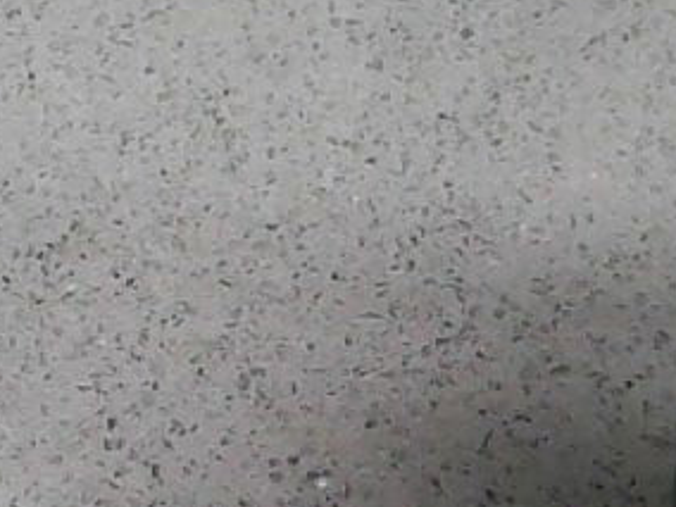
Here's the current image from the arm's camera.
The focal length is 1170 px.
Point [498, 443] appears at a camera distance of 27.8cm.
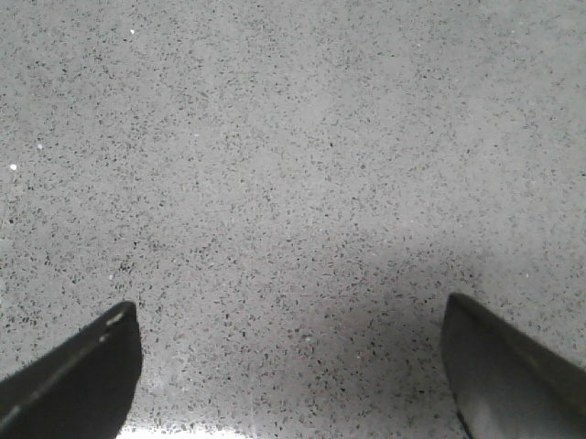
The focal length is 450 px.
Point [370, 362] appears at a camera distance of 26.6cm.
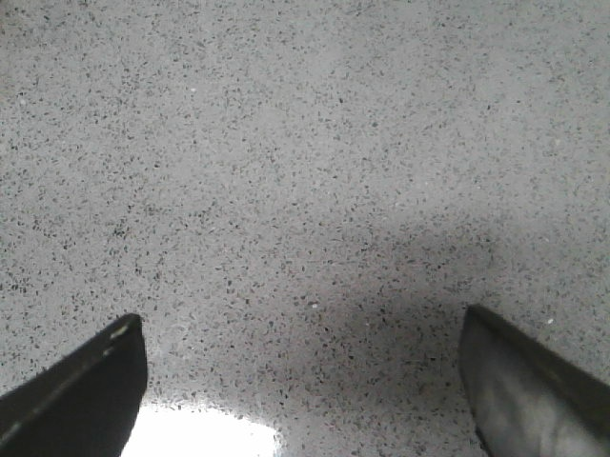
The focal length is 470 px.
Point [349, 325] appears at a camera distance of 26.4cm.
